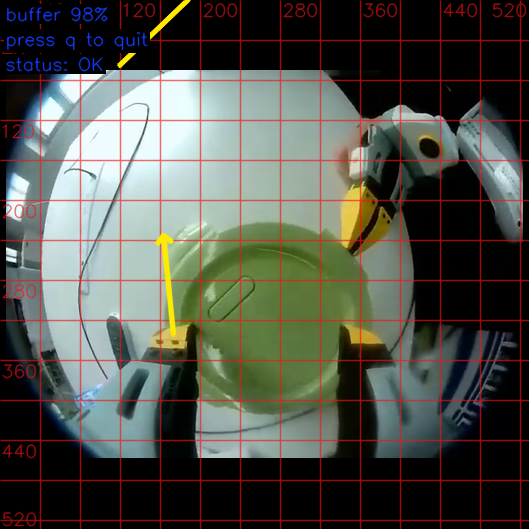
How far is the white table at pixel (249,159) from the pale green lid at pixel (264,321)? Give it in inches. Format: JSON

{"estimate_in": 7.9}

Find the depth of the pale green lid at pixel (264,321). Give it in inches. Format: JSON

{"estimate_in": 4.6}

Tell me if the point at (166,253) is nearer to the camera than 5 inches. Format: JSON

{"estimate": false}

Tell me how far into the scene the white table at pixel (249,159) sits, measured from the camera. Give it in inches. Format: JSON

{"estimate_in": 8.1}

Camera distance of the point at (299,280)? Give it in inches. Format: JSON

{"estimate_in": 4.8}

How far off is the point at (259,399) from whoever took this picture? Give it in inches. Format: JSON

{"estimate_in": 3.9}

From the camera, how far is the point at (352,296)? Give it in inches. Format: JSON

{"estimate_in": 4.6}

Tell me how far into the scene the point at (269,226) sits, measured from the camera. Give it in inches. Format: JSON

{"estimate_in": 4.8}

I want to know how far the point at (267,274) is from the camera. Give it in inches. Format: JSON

{"estimate_in": 4.8}

